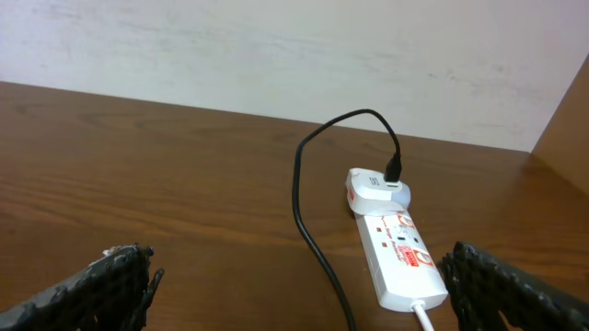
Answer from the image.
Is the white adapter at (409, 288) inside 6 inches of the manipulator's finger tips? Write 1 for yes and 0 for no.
0

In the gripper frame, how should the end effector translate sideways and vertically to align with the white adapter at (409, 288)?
right 4.1 inches / down 5.4 inches

